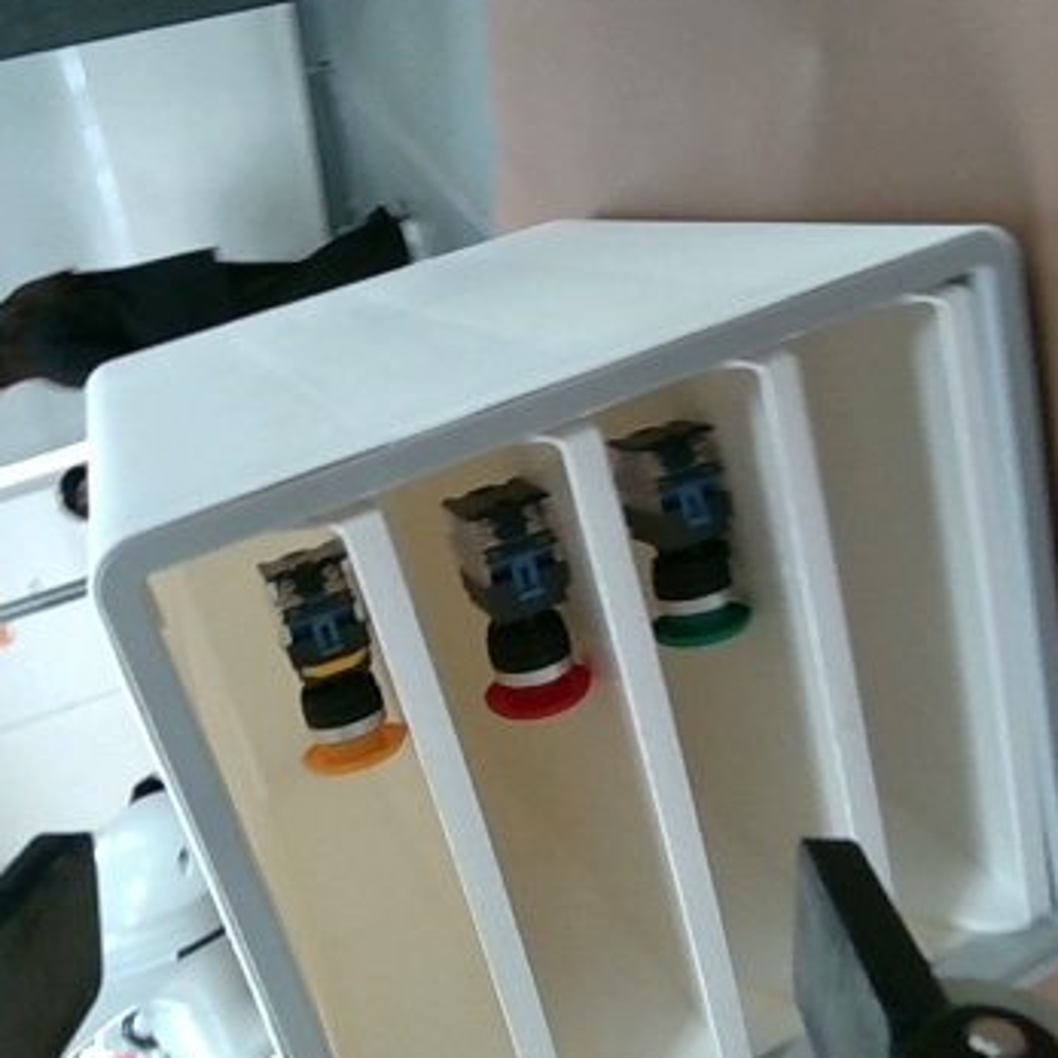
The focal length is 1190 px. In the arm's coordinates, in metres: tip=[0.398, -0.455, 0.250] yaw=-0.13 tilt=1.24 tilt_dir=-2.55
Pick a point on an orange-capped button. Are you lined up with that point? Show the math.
Orange-capped button: at (336, 672)
Where the gripper would land if lowered straight down: right of the picture
Error right in the picture: about -0.176 m
Error up in the picture: about -0.177 m
Picture right, in the arm's axes = (cos(yaw), sin(yaw)) = (cos(-0.13), sin(-0.13)) = (0.992, -0.130)
Picture up, in the arm's axes = (-sin(yaw), cos(yaw)) = (0.130, 0.992)
Move = error right * picture right + error up * picture up = -0.176 * (0.992, -0.130) + (-0.177) * (0.130, 0.992) = (-0.198, -0.153) m
Goal = tip + move = (0.398, -0.455) + (-0.198, -0.153) = (0.200, -0.608) m
Distance to move = sqrt((-0.198)^2 + (-0.153)^2) = 0.250 m
Lined up (within 0.02 m)? 0.250 >= 0.02, so no
